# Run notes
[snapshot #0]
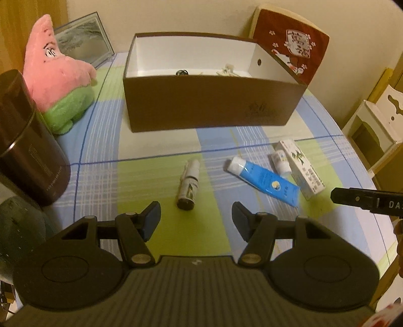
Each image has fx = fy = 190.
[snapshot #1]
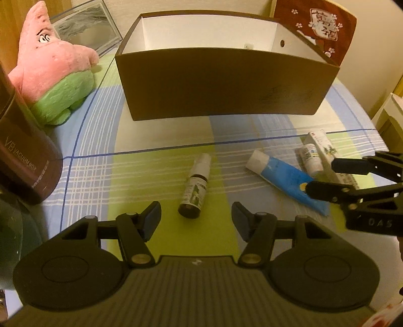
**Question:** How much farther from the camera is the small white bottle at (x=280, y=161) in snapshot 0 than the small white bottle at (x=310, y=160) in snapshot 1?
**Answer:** 0.08 m.

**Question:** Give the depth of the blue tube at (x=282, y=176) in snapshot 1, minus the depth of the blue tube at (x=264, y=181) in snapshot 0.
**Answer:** -0.08 m.

